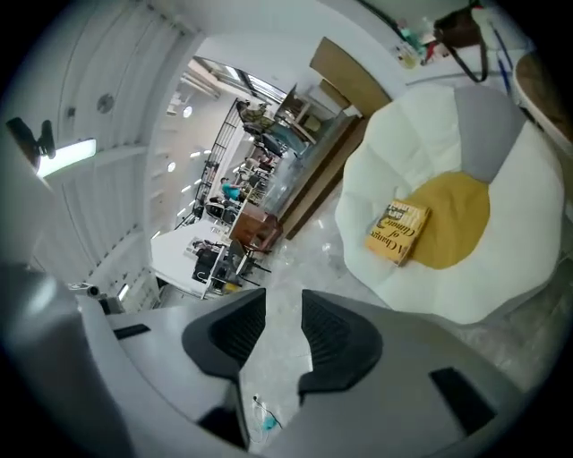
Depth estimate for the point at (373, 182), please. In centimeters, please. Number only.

55.6

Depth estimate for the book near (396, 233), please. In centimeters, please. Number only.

41.8

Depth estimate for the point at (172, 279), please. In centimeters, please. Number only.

341.0

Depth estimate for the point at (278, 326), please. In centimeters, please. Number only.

118.8

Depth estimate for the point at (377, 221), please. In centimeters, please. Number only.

51.8

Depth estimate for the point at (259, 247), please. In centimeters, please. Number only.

238.3

